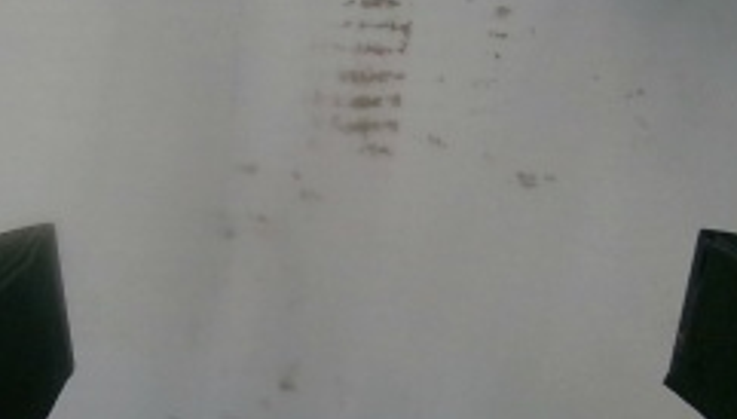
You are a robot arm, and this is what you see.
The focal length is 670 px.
Prompt: Distance of pixel (732, 206) from camera < 49 cm? Yes or no?
Response: yes

Prompt: Measure how far pixel (640, 16) and pixel (732, 206) are from each other. Round it. Tell me briefly.
Response: The actual distance between pixel (640, 16) and pixel (732, 206) is close to 9 cm.

Prompt: So how far is pixel (307, 267) from pixel (567, 371)? Round it. Tell me briefly.
Response: The segment joining pixel (307, 267) and pixel (567, 371) has a length of 13 cm.

Prompt: So how far away from us is pixel (567, 371) in this picture? Round it. Tell me briefly.
Response: Relative to the camera, pixel (567, 371) sits at a depth of 31 cm.

Prompt: If I drew a straight line from pixel (181, 282) to pixel (365, 325), how long would it be? Round it. Tell me briefly.
Response: The 3D distance between pixel (181, 282) and pixel (365, 325) comes to 9 cm.

Prompt: Given 12 cm, is pixel (307, 267) nearer the camera than that? Yes or no?
Response: no

Prompt: Please report the distance between the lens and pixel (181, 282). Round it. Tell me briefly.
Response: The z-distance from the camera to pixel (181, 282) is 31 cm.

Prompt: Distance of pixel (704, 136) from the lens? Round it. Tell me briefly.
Response: Pixel (704, 136) appears at a camera distance of 30 cm.

